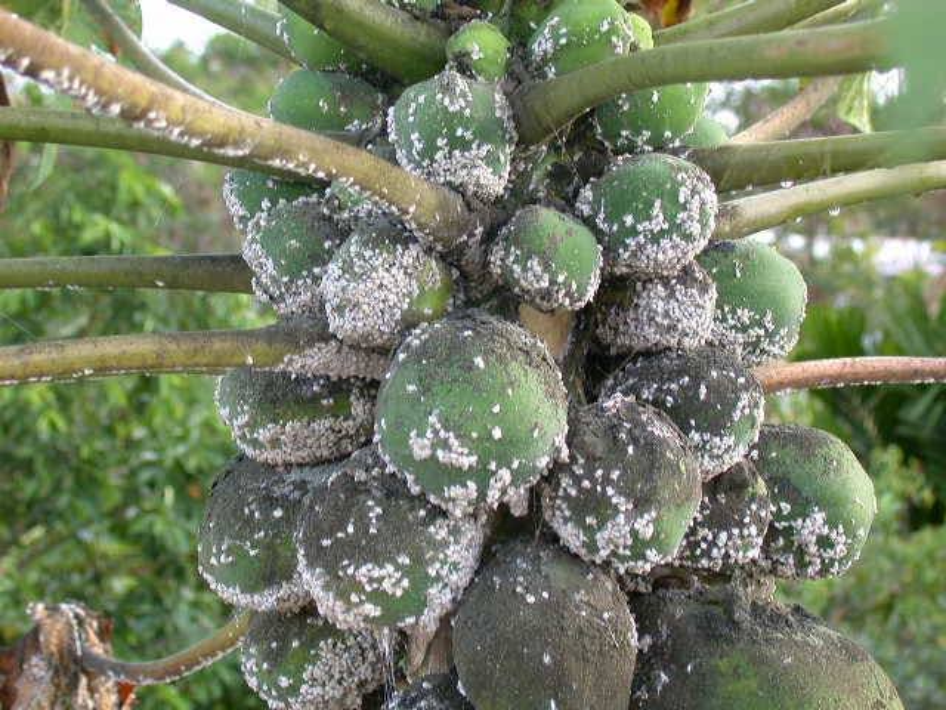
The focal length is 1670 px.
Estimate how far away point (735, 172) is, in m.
1.173
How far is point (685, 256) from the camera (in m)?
1.116
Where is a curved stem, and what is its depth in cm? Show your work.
Position in the image: (704, 67)
Edge pixels: (515, 102), (890, 34)
Apparent size = sqrt((890 - 515)^2 + (102 - 34)^2) = 381 px
Physical size ≈ 21.3 cm
Distance = focal length * physical size / apparent size = 1670 * 21.3 / 381 = 93.4 cm
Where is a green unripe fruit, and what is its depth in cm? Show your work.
Position in the image: (472, 411)
Edge pixels: (463, 314), (481, 506)
Apparent size = sqrt((481 - 463)^2 + (506 - 314)^2) = 193 px
Physical size ≈ 11.9 cm
Distance = focal length * physical size / apparent size = 1670 * 11.9 / 193 = 103.0 cm
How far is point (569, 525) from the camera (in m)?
1.052
